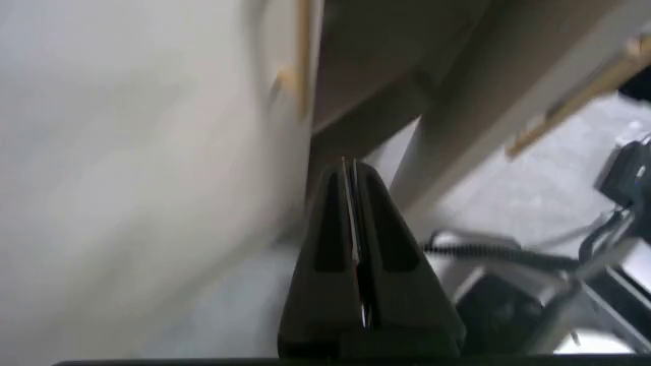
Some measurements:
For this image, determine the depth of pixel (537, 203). It's about 93.3 cm away.
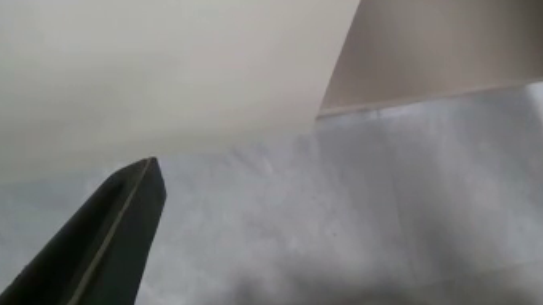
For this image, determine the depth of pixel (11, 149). It's about 51.3 cm away.
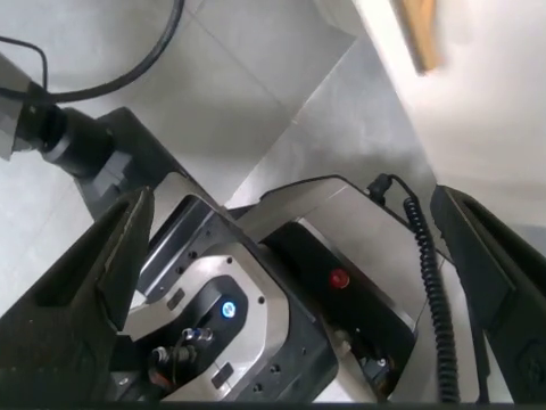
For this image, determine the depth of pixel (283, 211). It's about 72.1 cm away.
